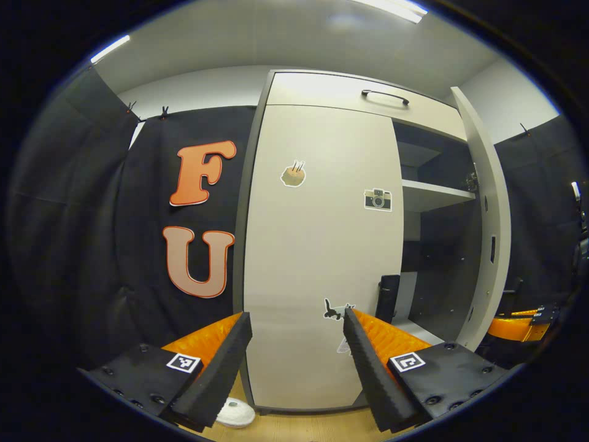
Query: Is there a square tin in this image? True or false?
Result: False.
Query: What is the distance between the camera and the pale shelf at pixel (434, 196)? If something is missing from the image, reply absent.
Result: 372 mm.
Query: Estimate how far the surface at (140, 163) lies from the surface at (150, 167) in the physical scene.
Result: 63 mm.
